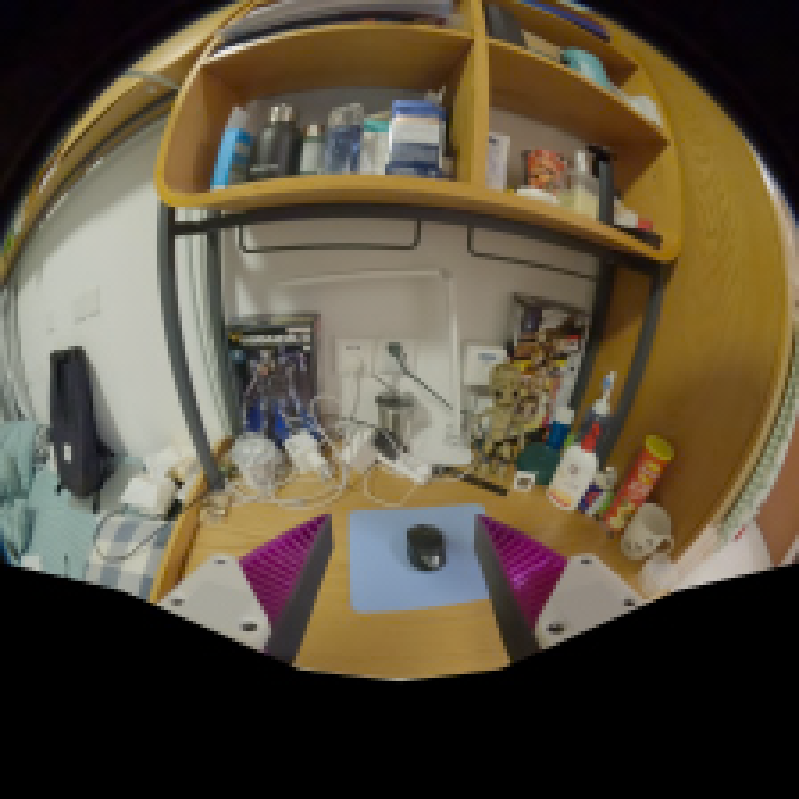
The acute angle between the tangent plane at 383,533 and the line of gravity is 90°.
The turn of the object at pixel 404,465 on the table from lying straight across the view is 35°.
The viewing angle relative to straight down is 60°.
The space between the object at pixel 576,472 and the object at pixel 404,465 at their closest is 251 millimetres.
